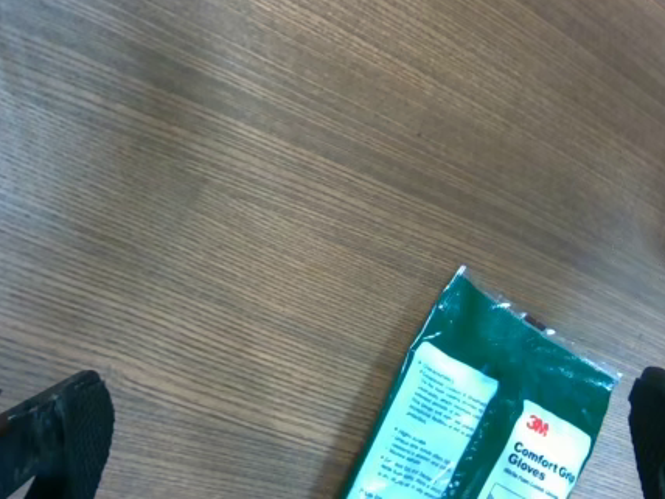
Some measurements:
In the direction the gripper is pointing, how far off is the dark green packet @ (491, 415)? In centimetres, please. 12.8 cm
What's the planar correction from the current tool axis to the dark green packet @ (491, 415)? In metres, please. Right by 0.064 m and down by 0.143 m
